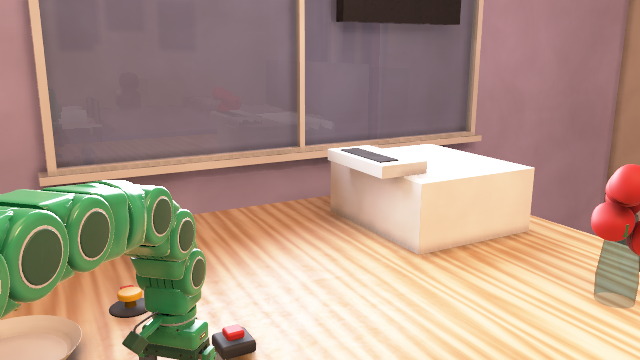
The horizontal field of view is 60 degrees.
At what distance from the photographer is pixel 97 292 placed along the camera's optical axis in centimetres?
140.6

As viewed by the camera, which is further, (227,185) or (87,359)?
(227,185)

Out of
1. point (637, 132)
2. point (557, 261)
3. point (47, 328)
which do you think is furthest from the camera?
point (637, 132)

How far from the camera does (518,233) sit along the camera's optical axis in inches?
73.35

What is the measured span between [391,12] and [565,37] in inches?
51.84

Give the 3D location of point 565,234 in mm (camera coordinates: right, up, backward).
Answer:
(816, -181, -1855)

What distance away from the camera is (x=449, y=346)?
115.7 cm

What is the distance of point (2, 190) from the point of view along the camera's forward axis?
1969mm

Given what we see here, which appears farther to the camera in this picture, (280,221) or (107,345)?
(280,221)

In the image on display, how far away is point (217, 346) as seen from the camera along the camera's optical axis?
3.662 feet

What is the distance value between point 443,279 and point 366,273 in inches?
8.13

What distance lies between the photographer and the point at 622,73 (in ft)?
11.434

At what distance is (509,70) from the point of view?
303.5 cm

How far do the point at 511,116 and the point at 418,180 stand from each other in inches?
66.67

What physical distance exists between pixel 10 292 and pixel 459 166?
5.104ft

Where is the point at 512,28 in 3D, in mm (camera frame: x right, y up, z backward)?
(1029, 810, -2983)

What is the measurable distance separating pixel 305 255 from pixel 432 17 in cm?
144.9

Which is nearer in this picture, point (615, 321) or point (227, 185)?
point (615, 321)

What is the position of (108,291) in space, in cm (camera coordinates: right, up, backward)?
(-53.5, -28.2, -141.2)

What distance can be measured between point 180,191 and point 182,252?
5.004 feet

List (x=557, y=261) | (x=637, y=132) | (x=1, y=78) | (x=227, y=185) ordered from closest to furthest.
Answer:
(x=557, y=261)
(x=1, y=78)
(x=227, y=185)
(x=637, y=132)

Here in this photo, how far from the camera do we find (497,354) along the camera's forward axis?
112.7 centimetres

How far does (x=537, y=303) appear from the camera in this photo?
1.353 m
